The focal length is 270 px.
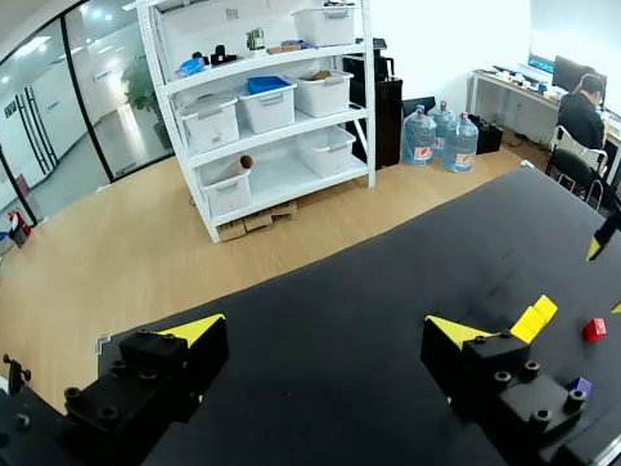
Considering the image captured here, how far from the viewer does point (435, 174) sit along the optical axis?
1.821m

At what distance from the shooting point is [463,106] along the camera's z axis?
213.2 cm

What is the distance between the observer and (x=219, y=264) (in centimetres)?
142.6

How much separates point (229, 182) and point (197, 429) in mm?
1273

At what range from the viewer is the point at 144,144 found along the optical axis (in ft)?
7.846

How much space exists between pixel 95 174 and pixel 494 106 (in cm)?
432.7

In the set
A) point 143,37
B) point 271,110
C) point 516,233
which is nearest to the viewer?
point 516,233

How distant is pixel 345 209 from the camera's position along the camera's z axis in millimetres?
1656

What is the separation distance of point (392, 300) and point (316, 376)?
0.159 m

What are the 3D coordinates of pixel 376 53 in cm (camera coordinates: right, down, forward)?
(43.0, -120.4, 149.3)

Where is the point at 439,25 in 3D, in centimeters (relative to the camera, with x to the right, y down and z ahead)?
(104.5, -171.0, 155.6)

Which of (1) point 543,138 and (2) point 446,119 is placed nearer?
(2) point 446,119

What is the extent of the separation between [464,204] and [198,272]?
132.6 cm

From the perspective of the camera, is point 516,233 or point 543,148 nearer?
point 516,233

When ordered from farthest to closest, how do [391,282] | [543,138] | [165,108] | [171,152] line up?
[171,152] > [543,138] > [165,108] > [391,282]

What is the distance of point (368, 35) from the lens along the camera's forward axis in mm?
1135

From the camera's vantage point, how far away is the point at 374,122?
65.56 inches

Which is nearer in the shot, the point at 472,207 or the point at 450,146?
the point at 472,207

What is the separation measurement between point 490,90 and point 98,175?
4215 mm

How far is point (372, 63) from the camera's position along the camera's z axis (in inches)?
49.65

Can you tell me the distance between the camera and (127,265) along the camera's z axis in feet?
4.819

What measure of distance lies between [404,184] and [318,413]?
1.711 meters

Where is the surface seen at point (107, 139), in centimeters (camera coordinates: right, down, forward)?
(-213.9, -93.3, 211.5)
